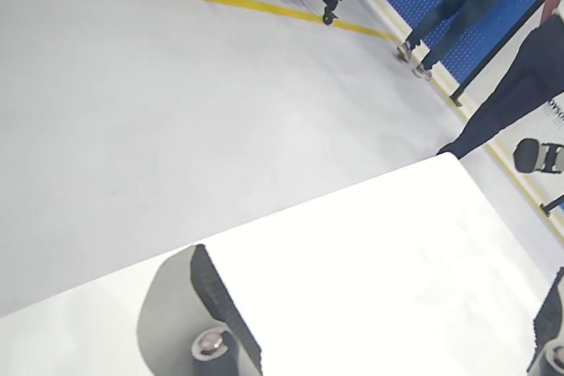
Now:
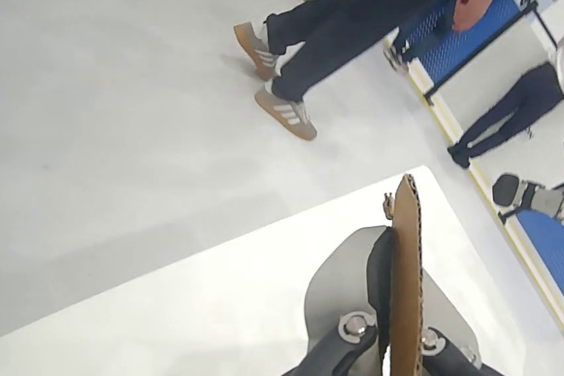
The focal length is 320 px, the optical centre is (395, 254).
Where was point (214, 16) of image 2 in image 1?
[247, 49]
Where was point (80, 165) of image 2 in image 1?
[142, 188]
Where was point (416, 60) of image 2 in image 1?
[439, 64]
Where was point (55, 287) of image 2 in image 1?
hidden
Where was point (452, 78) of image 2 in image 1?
[477, 75]
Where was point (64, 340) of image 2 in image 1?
[126, 286]
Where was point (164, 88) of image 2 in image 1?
[209, 116]
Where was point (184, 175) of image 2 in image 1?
[231, 190]
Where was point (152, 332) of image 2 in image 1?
hidden
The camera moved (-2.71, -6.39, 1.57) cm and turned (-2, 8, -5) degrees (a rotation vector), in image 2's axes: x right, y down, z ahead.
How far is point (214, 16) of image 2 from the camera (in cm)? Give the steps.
In image 1: (247, 49)
Lens distortion: too large to triangulate
Depth ≈ 140.0 cm
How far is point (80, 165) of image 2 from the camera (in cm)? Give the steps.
In image 1: (142, 188)
Lens distortion: too large to triangulate
Depth ≈ 78.6 cm
